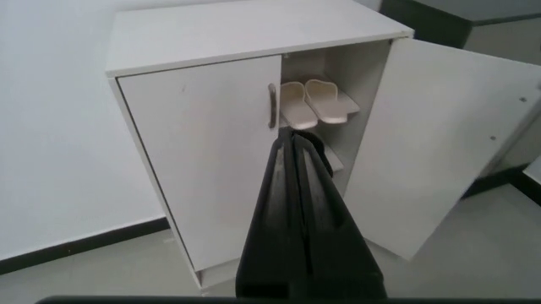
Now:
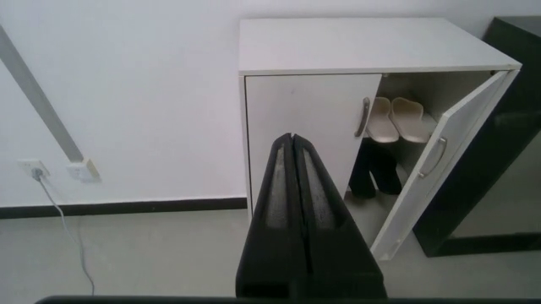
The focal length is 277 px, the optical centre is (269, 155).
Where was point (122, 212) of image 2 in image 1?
[30, 264]
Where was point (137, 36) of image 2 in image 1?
out of view
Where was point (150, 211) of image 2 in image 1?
[68, 254]
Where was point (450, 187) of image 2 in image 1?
hidden
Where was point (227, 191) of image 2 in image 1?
[158, 210]
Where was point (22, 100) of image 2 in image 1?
out of view
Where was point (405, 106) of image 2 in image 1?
[319, 88]
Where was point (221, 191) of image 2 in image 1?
[150, 212]
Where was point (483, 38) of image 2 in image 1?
[378, 9]
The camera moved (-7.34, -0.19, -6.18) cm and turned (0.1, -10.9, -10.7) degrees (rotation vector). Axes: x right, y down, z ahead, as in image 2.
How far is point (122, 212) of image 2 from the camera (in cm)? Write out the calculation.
Match in image 1: (30, 264)
Lens distortion: small
With the camera's turn undone = (30, 264) rotated by (-0.1, 10.9, 10.7) degrees = (96, 214)
Shift in x = 96 − 122 = -26 px
Pixels from centre = 96 − 269 = -173 px
Depth = (focal length × move right − pixels from centre × move ahead) ÷ shift = (277 × (-7.34) − (-173) × (-6.18)) ÷ (-26) = (-2033.18 − 1069.14) ÷ (-26) = -3102.32 ÷ (-26) = 119.3 cm
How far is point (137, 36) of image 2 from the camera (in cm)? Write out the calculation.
Match in image 1: out of view, so can't triangulate
Depth by eye ≈ 70.4 cm
